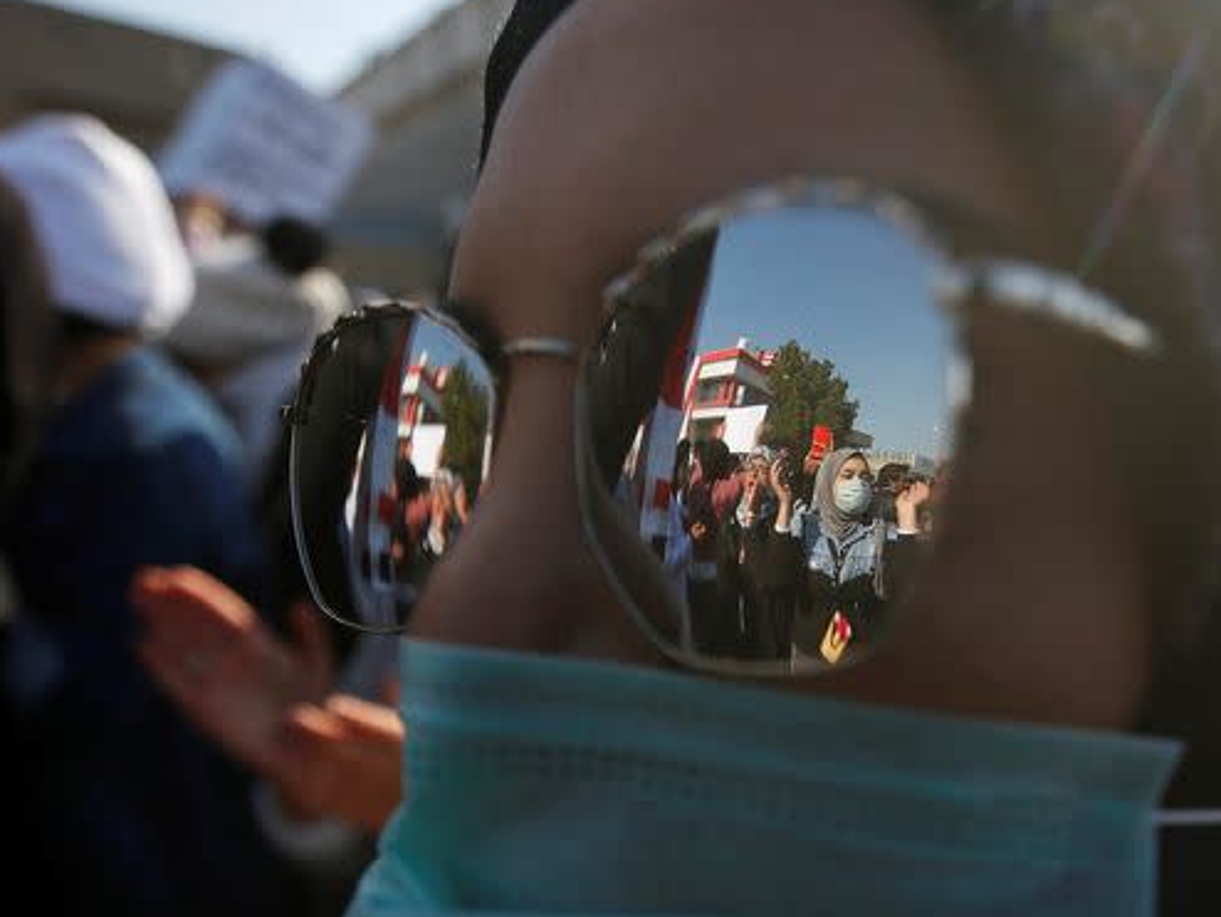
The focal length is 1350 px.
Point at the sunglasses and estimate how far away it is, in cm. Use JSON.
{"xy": [690, 423], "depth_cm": 21.7}
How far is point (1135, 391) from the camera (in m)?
0.200
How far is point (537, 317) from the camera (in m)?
0.239
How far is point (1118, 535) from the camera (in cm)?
20.6
